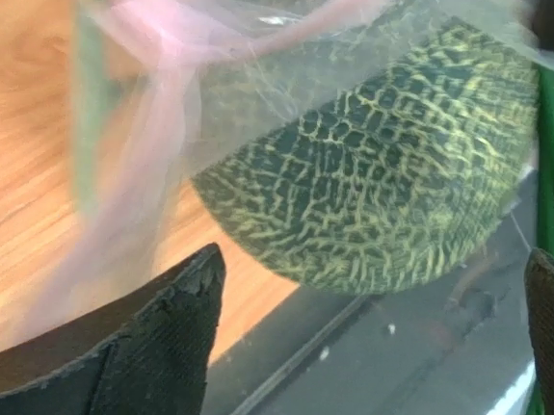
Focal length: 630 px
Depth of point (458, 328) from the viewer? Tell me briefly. The depth is 386 millimeters.
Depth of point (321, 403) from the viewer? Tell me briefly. The depth is 357 millimeters.
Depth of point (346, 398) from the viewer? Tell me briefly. The depth is 362 millimeters.
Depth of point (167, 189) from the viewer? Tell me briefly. The depth is 310 millimeters.
